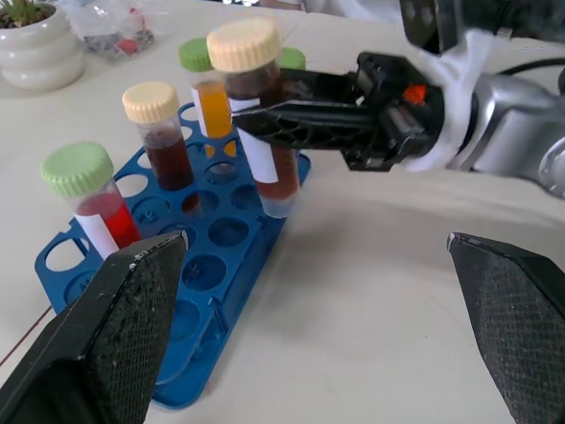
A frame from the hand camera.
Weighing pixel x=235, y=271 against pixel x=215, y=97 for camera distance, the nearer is pixel x=235, y=271.
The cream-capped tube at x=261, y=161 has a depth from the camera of 22.3 centimetres.
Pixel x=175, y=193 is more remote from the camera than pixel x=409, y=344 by 4.1 centimetres.
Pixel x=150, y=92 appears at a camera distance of 24.4 centimetres.
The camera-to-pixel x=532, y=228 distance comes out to 31.1 centimetres.
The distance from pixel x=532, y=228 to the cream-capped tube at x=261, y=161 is 23.9 centimetres.
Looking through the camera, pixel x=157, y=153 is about 26.4 centimetres away.
